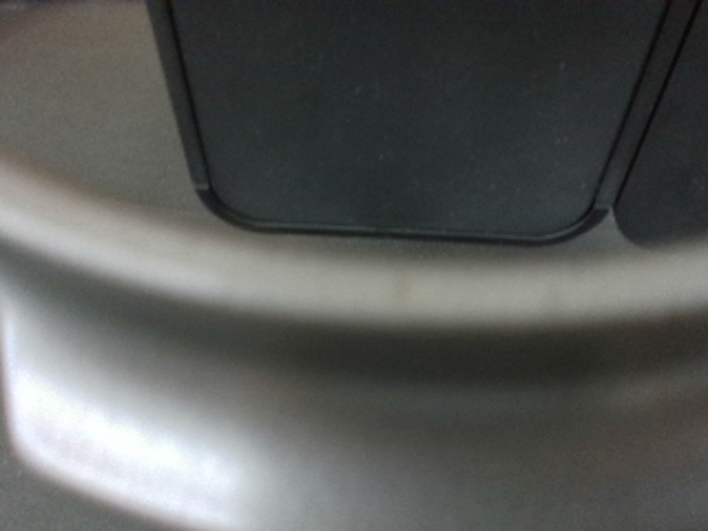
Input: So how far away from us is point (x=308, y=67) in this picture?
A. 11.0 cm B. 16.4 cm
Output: B. 16.4 cm
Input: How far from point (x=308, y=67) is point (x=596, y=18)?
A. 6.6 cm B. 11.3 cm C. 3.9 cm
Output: A. 6.6 cm
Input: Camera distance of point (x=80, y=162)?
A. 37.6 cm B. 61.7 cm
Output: A. 37.6 cm
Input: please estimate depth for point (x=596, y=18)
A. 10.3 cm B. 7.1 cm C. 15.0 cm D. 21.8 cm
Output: C. 15.0 cm
